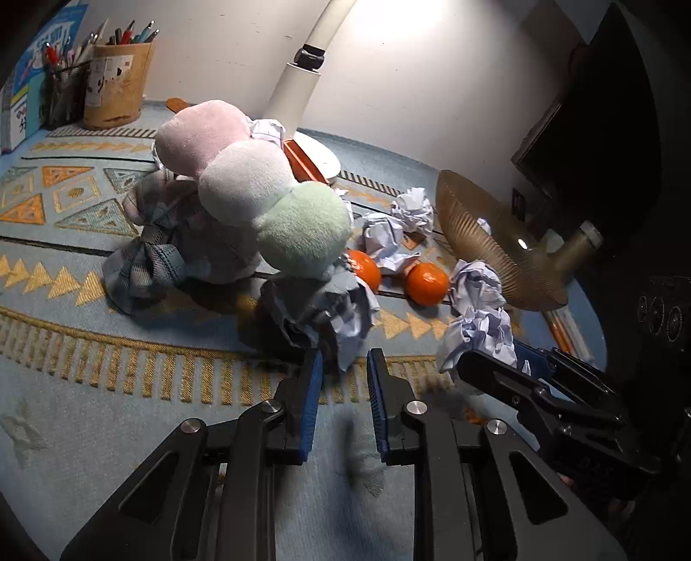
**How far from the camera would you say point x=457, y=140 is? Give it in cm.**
40.7 centimeters

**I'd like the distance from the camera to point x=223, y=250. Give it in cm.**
12.3 centimeters

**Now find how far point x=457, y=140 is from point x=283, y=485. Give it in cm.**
54.2 centimeters

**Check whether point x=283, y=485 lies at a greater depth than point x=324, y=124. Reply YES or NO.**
NO

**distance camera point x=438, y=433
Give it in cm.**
6.4 centimeters

